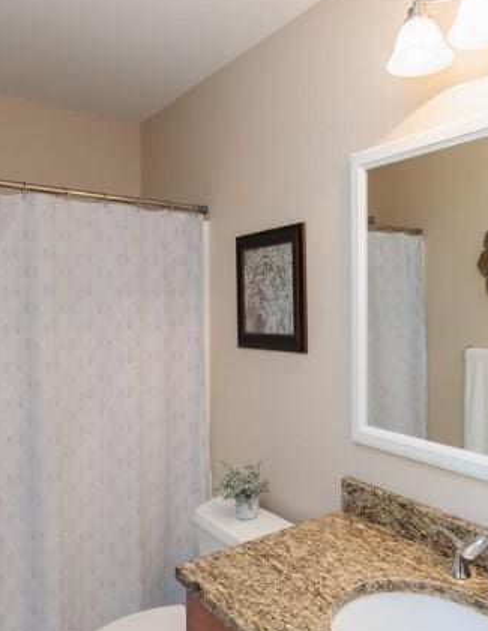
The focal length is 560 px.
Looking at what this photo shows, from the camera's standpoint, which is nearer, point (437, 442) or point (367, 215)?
point (437, 442)

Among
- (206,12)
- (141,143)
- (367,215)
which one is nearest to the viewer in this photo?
(367,215)

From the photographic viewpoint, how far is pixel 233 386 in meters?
2.16

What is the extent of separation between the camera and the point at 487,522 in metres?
1.13

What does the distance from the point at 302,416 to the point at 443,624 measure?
831mm

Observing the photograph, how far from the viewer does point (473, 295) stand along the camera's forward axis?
126cm

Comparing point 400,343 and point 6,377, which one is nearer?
point 400,343

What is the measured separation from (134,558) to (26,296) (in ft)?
3.43

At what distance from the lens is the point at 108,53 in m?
2.18

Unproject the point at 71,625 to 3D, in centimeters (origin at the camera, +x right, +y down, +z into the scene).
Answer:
(-63, 114, 201)

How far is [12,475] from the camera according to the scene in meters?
1.98

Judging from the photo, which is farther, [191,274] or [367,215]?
[191,274]

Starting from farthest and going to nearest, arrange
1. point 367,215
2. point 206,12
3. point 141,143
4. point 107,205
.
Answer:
point 141,143, point 107,205, point 206,12, point 367,215

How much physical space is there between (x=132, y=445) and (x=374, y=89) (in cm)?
149

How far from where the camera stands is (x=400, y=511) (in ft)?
4.29

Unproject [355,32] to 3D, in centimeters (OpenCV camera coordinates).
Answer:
(31, -75, 160)

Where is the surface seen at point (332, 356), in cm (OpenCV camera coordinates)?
(27, 13, 164)

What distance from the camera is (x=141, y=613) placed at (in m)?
1.79

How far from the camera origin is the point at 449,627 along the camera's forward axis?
0.99 metres

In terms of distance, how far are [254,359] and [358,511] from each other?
0.74 metres

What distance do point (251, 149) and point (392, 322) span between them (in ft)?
2.91

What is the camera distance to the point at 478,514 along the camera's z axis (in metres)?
1.15

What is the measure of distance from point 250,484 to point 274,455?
0.45ft
